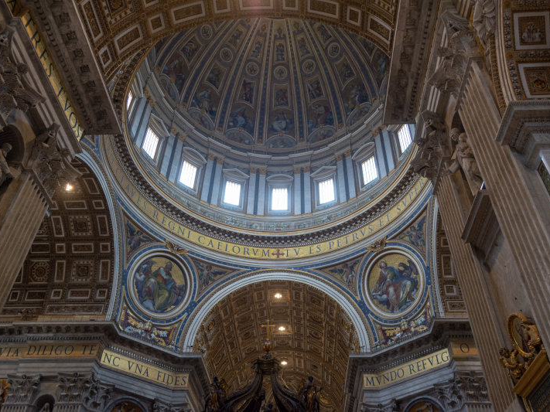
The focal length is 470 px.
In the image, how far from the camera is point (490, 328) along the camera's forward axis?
7.84m

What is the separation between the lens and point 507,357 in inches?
272

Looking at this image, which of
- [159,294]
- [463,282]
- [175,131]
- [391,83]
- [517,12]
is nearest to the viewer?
[517,12]

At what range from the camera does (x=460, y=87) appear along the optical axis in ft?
27.5

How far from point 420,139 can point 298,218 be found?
15.9 metres

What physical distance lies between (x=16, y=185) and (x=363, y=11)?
28.9ft

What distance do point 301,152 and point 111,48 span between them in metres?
18.7

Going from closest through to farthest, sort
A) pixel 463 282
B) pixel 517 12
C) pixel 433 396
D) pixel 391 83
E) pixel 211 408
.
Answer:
pixel 517 12 → pixel 463 282 → pixel 391 83 → pixel 211 408 → pixel 433 396

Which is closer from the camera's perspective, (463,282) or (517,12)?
(517,12)

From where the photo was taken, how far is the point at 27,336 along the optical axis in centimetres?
1791

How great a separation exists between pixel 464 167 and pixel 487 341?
3.10m

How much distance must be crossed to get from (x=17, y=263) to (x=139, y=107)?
15.0 m

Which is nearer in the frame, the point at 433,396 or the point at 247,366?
the point at 433,396

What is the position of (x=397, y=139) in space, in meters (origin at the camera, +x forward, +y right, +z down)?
(24.03, 6.28, -3.42)

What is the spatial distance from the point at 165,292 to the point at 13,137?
541 inches

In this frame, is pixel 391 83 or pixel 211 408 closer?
pixel 391 83

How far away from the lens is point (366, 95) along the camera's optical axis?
28.1m

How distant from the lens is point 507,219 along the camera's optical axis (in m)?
6.66

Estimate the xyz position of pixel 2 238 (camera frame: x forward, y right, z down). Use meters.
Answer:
(8.54, -4.97, 0.59)

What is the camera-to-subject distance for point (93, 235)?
19366 mm

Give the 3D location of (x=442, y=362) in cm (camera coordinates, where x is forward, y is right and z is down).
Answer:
(1751, 629, 585)

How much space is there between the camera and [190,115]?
27.9m

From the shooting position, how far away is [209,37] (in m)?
28.8
